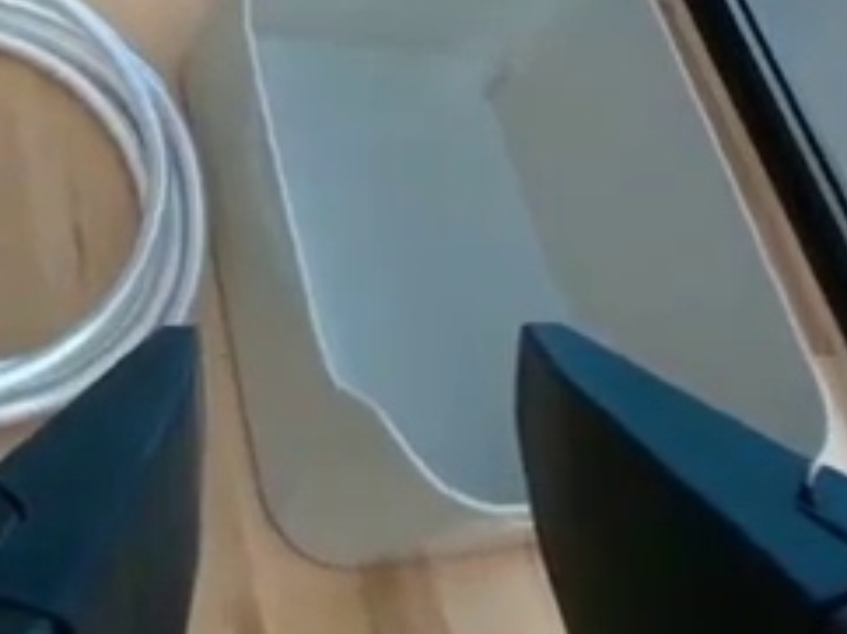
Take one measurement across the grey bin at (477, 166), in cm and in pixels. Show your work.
Physical size: about 15.6 cm
Opposite edges: (216, 246), (702, 112)
Size in the image = sqrt((702 - 216)^2 + (246 - 112)^2) = 504 px
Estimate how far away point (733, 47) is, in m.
0.502
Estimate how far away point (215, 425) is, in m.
0.316
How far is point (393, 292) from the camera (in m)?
0.365
